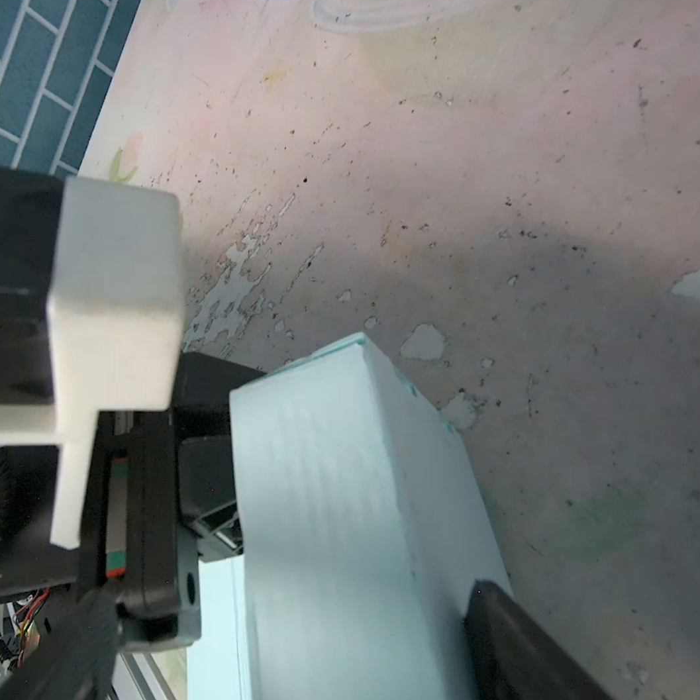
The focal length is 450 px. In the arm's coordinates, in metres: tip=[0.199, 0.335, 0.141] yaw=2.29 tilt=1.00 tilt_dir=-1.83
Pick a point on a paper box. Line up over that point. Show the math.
Paper box: pixel (339, 490)
Where the gripper would land: (279, 610)
Gap right in the image ≈ 0.013 m
Gap up in the image ≈ 0.022 m
Image right, in the arm's axes = (cos(yaw), sin(yaw)) = (cos(2.29), sin(2.29)) = (-0.659, 0.752)
Image up, in the arm's axes = (-sin(yaw), cos(yaw)) = (-0.752, -0.659)
Move = gap right × image right + gap up × image up = 0.013 × (-0.659, 0.752) + 0.022 × (-0.752, -0.659) = (-0.025, -0.005) m
Target = tip + move = (0.199, 0.335) + (-0.025, -0.005) = (0.174, 0.330) m
Distance to move = √((-0.025)² + (-0.005)²) = 0.025 m
Lined up already (within 0.02 m)? 0.025 ≥ 0.02, so no
